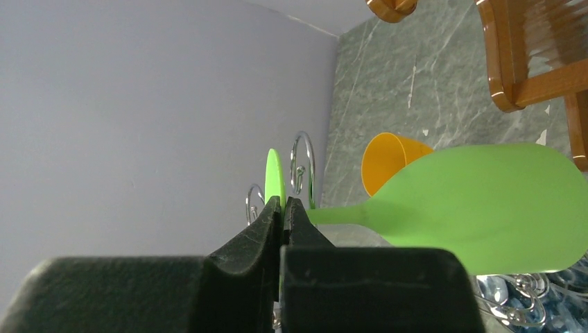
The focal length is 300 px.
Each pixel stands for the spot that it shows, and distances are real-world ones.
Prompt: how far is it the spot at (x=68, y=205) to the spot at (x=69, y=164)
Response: 3.2 inches

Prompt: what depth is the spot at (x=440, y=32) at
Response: 20.2 inches

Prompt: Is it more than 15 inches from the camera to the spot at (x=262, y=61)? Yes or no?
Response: Yes

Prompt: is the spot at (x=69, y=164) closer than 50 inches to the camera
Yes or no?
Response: Yes

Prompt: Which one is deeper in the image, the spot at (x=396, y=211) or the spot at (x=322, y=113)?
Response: The spot at (x=322, y=113)

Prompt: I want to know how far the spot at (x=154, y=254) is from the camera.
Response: 26.2 inches

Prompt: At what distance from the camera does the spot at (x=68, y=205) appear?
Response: 23.4 inches

